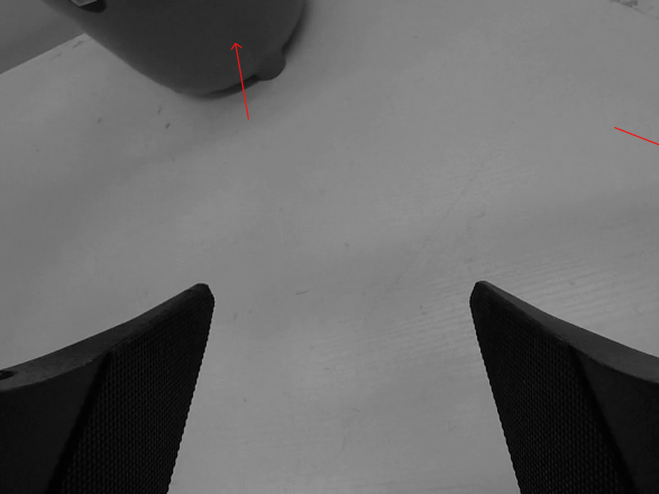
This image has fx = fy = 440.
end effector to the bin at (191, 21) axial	27.0 cm
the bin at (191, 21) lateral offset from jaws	12.2 cm to the left
